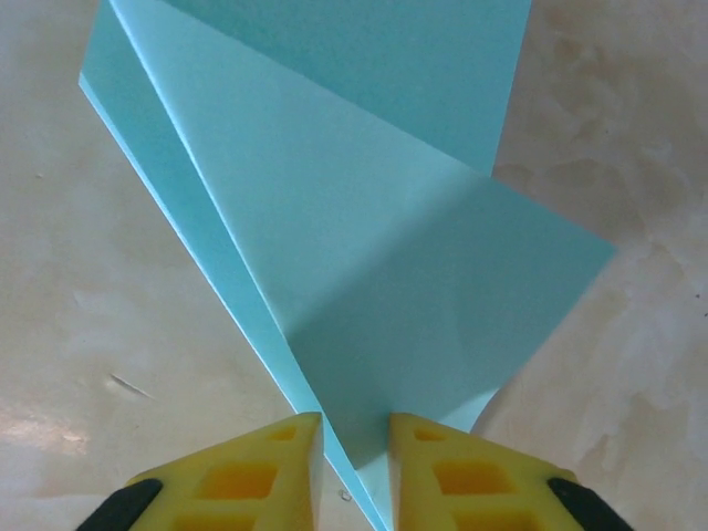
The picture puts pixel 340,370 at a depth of 9.6 cm.
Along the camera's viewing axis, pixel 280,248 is 8.9 cm out.
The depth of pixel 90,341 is 9.1 cm.
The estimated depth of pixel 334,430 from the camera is 9.9 cm.
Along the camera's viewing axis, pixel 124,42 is 8.6 cm out.
